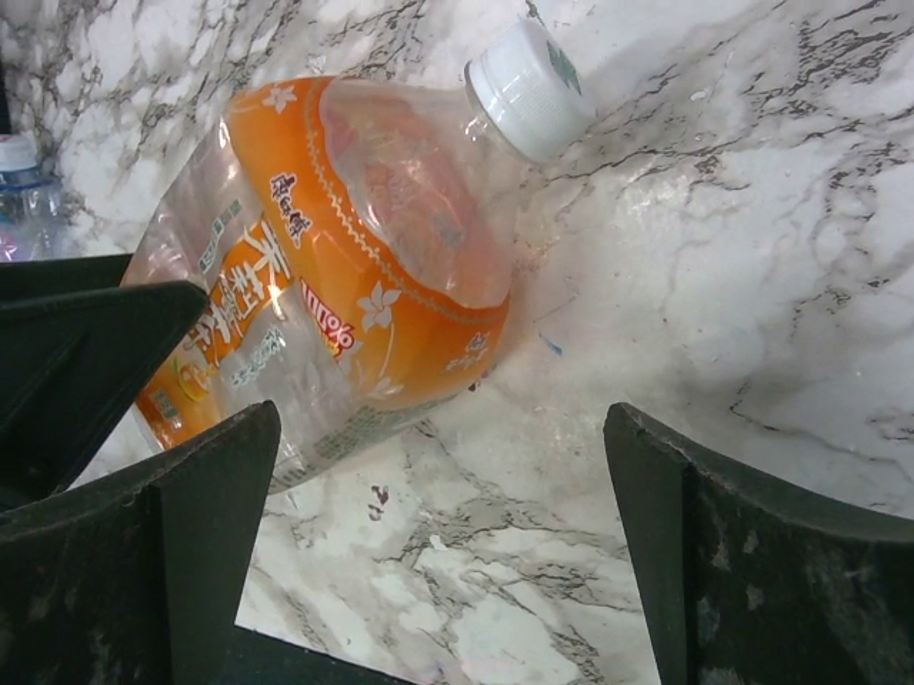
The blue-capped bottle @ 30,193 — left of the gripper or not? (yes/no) yes
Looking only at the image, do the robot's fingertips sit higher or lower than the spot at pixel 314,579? The robot's fingertips are higher in the image.
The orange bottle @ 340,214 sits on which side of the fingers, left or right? Left, judging by the image.
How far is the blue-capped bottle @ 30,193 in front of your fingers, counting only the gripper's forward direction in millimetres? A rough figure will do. About 246 millimetres.
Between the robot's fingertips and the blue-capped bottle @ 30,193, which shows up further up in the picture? The blue-capped bottle @ 30,193 is further up in the picture.
